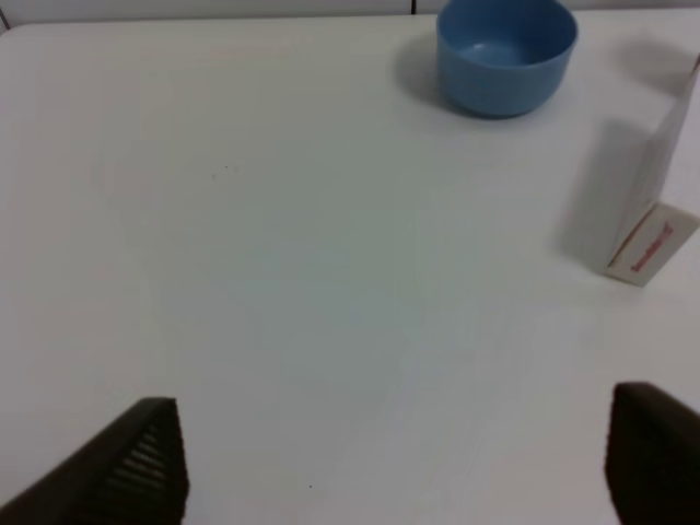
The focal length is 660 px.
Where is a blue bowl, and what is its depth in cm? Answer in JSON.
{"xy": [504, 49], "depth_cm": 60.0}
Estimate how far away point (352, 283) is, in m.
0.453
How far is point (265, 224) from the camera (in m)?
0.493
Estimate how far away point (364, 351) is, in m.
0.418
